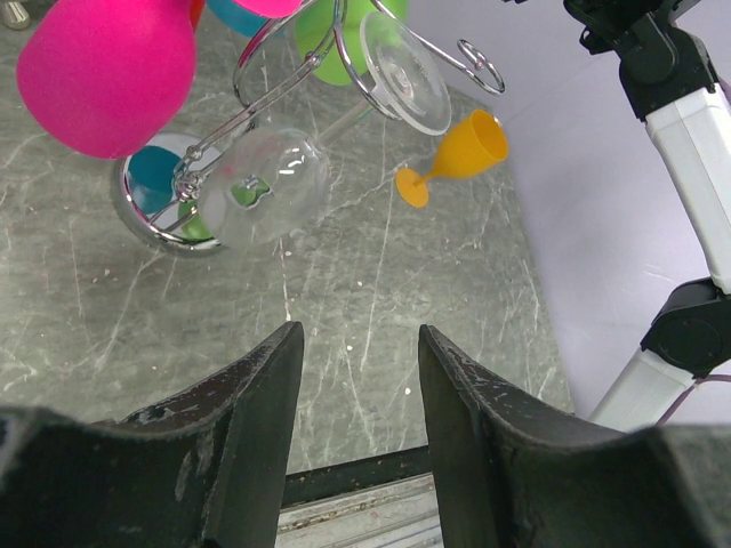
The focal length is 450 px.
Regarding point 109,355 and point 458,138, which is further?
point 458,138

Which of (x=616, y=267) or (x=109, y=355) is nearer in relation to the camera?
(x=109, y=355)

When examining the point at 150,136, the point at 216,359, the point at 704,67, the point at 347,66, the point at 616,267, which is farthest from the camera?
the point at 616,267

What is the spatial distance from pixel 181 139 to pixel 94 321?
0.219 m

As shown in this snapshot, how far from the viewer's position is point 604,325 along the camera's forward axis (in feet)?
2.803

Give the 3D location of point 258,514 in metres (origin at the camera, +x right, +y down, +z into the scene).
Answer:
(-0.023, 0.051, 0.094)

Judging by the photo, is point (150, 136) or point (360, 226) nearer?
point (150, 136)

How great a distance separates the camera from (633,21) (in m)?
0.388

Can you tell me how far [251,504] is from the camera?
0.089 meters

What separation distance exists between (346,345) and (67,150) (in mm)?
368

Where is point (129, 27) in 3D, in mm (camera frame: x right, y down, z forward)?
(-119, -127, 224)

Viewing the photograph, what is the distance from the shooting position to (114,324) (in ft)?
1.352

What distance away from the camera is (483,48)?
86.8 cm

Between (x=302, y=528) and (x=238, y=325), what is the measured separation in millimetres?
219

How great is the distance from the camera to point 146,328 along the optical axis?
42.8 centimetres

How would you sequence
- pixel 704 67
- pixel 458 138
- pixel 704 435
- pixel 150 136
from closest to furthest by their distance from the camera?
pixel 704 435 < pixel 150 136 < pixel 704 67 < pixel 458 138

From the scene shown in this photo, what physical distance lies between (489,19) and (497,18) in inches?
0.56

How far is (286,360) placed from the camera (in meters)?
0.120

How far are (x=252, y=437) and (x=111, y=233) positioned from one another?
16.71 inches

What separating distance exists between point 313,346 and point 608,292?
24.49 inches

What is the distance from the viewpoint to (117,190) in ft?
1.457

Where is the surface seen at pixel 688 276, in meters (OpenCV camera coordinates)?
(0.554, 0.000, 0.756)

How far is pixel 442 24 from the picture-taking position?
80.6 centimetres
